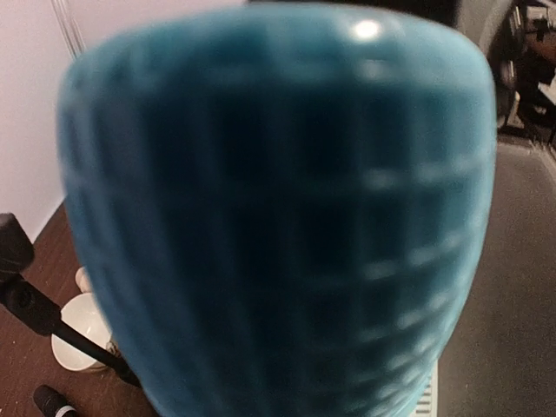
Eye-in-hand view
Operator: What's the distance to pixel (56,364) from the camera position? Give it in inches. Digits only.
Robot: 13.1
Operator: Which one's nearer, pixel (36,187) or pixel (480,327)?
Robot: pixel (480,327)
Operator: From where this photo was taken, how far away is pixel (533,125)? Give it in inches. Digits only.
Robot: 24.9
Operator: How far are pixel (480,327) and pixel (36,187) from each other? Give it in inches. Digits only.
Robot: 37.2
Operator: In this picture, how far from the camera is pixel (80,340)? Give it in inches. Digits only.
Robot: 6.0
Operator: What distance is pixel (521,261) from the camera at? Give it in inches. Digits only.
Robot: 14.5
